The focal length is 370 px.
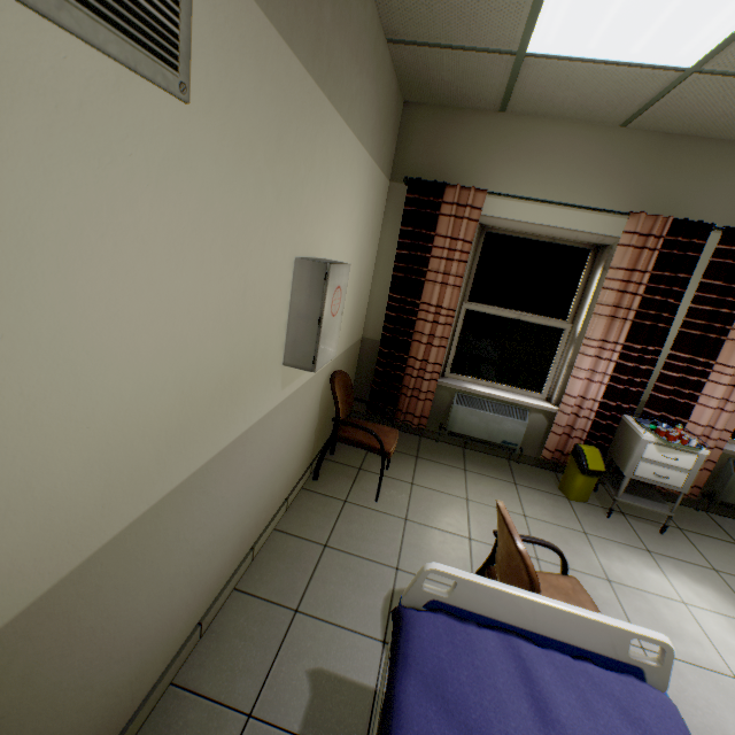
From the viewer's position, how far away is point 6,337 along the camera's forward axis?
2.29 feet

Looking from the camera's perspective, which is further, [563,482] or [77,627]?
[563,482]

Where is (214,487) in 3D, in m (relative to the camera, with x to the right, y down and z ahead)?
(-0.68, 0.53, 1.62)

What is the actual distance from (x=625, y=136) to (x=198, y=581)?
4.47m

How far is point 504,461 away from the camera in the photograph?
13.4 feet

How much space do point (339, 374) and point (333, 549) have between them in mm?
1333

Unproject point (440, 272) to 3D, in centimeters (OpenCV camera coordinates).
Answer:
(72, -93, 361)

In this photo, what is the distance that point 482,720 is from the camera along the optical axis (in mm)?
1148

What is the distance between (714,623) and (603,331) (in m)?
2.30

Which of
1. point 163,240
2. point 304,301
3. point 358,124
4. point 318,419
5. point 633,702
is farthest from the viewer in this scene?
point 318,419

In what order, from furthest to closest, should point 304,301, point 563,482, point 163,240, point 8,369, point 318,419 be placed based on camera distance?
1. point 563,482
2. point 318,419
3. point 304,301
4. point 163,240
5. point 8,369

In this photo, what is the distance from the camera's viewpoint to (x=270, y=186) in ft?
4.91

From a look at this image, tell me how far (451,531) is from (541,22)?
3.31m

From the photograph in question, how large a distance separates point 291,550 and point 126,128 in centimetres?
235

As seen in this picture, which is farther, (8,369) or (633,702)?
(633,702)

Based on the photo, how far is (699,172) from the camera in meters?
3.12

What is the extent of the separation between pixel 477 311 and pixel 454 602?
9.83 ft

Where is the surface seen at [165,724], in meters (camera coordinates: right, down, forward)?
(-0.81, 1.44, 1.48)

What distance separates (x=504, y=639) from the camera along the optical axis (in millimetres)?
1425

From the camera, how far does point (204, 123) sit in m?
1.06

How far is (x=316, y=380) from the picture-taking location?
279cm

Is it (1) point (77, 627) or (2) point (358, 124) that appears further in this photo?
(2) point (358, 124)

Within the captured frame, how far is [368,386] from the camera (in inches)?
169
